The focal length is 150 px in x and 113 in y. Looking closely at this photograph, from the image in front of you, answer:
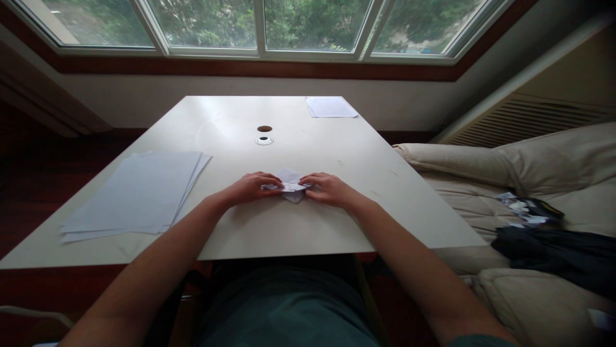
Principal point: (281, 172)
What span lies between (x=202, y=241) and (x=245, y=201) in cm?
11.7

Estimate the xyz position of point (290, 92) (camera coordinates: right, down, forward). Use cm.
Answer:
(8.5, -97.4, 137.9)

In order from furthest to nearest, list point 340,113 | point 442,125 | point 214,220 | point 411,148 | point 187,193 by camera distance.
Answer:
point 442,125 > point 411,148 > point 340,113 > point 187,193 > point 214,220

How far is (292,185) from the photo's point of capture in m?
0.38

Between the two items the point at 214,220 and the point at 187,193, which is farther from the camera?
the point at 187,193

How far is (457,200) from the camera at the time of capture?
78.8 cm

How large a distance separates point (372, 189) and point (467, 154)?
99.3 cm

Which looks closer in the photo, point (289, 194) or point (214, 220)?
point (214, 220)

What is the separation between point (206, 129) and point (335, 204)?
23.51 inches

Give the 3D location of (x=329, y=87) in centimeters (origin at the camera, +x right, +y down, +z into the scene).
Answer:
(45.5, -106.0, 141.4)

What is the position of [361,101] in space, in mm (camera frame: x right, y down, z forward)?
(776, -906, 1448)

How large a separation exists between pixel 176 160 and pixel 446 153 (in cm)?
136.4

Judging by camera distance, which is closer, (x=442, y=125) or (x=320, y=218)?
(x=320, y=218)

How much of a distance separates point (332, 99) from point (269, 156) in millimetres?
693

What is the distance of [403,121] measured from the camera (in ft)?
5.04

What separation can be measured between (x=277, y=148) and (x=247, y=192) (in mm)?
270

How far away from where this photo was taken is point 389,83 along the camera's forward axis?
1.38 m

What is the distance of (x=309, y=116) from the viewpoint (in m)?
0.69

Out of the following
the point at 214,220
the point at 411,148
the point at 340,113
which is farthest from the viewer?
the point at 411,148

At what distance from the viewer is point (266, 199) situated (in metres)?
0.36

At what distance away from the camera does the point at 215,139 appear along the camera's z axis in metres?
0.56

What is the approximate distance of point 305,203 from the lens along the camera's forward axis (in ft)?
1.16

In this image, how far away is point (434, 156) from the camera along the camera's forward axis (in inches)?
34.49
